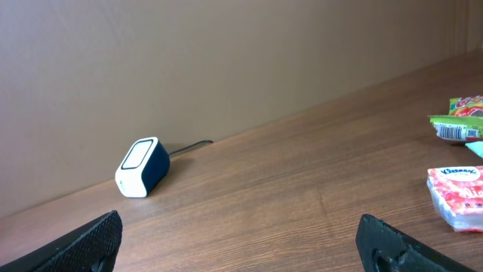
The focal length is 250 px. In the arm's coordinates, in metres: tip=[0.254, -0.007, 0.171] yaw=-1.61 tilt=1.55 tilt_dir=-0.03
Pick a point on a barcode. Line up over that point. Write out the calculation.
Barcode: pixel (472, 132)
Going straight down, the gripper lands: below the picture
Error right in the picture ≈ 0.251 m
Error up in the picture ≈ 0.207 m
Picture right, in the arm's axes = (cos(yaw), sin(yaw)) = (cos(-1.61), sin(-1.61)) = (-0.039, -0.999)
Picture up, in the arm's axes = (-sin(yaw), cos(yaw)) = (0.999, -0.039)
Move = error right × picture right + error up × picture up = 0.251 × (-0.039, -0.999) + 0.207 × (0.999, -0.039) = (0.197, -0.259) m
Goal = tip + move = (0.254, -0.007) + (0.197, -0.259) = (0.451, -0.266) m
Distance to move = √(0.197² + (-0.259)²) = 0.325 m
Lined up already (within 0.02 m)? 0.325 ≥ 0.02, so no
